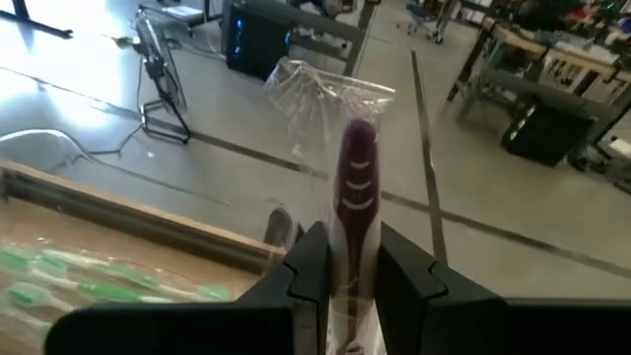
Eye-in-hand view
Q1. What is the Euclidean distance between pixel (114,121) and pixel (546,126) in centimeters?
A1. 311 centimetres

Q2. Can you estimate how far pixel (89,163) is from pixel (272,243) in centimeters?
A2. 158 centimetres

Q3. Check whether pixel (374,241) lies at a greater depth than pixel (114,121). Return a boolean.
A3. False

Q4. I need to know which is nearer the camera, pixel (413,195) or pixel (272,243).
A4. Pixel (272,243)

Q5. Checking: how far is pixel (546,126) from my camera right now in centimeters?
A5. 259 centimetres

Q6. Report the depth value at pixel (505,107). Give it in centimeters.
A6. 290 centimetres

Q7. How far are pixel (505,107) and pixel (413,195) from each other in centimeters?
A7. 163 centimetres

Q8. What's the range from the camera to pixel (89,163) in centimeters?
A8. 151 centimetres

